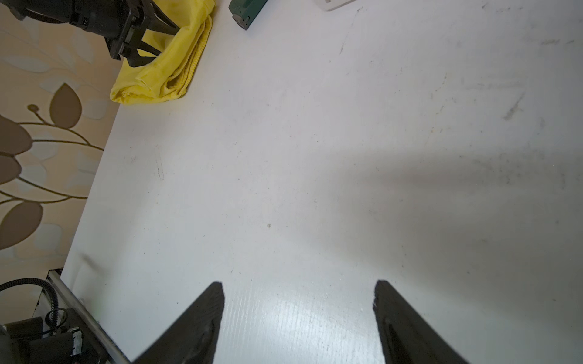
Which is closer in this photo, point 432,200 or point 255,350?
point 432,200

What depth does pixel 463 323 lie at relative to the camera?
0.445ft

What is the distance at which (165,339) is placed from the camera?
6.1cm

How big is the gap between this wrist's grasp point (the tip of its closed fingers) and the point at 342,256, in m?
0.10

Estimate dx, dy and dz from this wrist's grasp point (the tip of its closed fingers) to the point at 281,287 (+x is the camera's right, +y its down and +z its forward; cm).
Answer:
(-1.3, 5.1, 10.7)

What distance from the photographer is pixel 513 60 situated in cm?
15.9

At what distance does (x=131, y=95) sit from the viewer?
45.3 cm

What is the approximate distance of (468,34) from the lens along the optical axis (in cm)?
17.9

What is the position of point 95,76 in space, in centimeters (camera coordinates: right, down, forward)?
(-56.6, -26.7, 57.4)

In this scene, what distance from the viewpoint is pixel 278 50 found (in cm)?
29.3

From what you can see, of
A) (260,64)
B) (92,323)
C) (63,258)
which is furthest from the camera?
(63,258)

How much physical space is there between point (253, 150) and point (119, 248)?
313 millimetres

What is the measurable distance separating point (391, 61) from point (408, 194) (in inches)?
5.10

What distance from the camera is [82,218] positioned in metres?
0.47

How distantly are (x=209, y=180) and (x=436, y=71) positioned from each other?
11.43 inches

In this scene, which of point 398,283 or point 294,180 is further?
point 294,180

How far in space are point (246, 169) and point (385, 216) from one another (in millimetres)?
171

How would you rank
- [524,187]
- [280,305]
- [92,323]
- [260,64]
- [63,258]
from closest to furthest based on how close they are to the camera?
[524,187]
[280,305]
[260,64]
[92,323]
[63,258]

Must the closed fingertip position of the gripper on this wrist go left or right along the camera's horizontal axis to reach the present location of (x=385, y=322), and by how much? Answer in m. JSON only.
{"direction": "right", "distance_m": 0.037}

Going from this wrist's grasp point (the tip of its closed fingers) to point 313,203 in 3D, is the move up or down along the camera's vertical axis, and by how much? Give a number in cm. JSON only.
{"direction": "up", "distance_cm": 2.5}

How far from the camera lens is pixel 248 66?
0.32 meters

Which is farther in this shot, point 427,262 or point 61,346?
point 61,346

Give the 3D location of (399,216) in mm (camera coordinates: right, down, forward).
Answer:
(86, 30, 169)

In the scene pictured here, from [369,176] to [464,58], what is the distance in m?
0.12

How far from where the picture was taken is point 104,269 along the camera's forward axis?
0.37 meters

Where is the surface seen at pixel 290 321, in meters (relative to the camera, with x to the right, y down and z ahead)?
(-0.005, 0.125, 0.189)

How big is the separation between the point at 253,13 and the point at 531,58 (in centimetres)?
35.0
